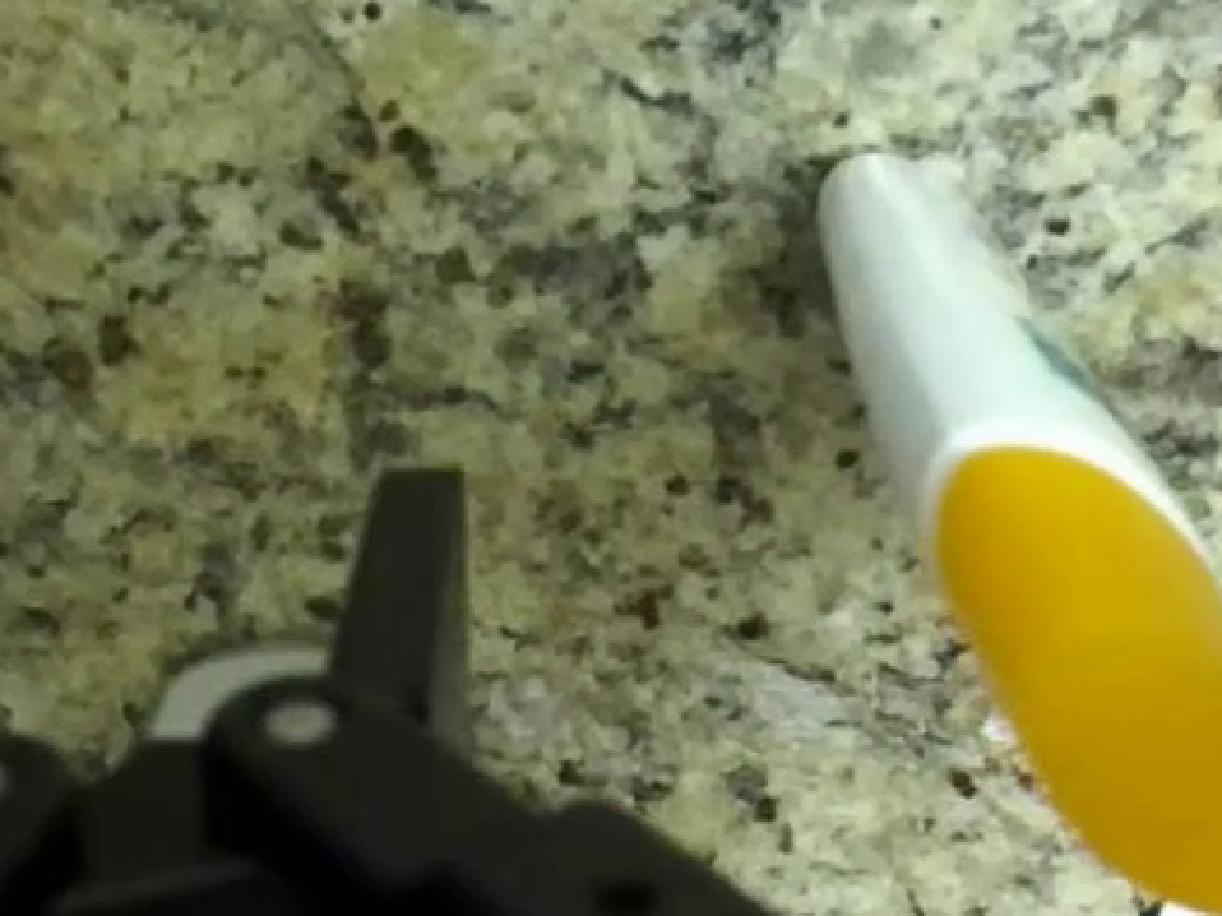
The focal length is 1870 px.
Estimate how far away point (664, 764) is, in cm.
29.0
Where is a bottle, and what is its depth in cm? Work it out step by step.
Location: (1062, 554)
Endpoints: (945, 592), (1165, 485)
Span in pixels = √((1165 - 945)² + (592 - 485)²) = 245 px
Physical span ≈ 2.3 cm
Distance = focal length · physical span / span in pixels = 1870 · 2.3 / 245 = 17.6 cm
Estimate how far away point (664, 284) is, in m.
0.257
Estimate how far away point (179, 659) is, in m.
0.281
